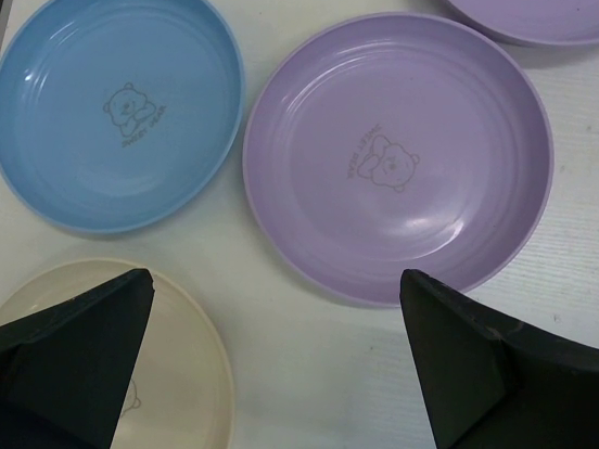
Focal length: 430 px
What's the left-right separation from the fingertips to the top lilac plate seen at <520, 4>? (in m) 0.166 m to the right.
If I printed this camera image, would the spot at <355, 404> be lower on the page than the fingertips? Yes.
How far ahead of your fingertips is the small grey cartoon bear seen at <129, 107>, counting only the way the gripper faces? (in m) About 0.200 m.
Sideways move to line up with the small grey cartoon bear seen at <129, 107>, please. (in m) 0.124 m to the left.
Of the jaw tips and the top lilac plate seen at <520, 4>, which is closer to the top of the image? The top lilac plate seen at <520, 4>.
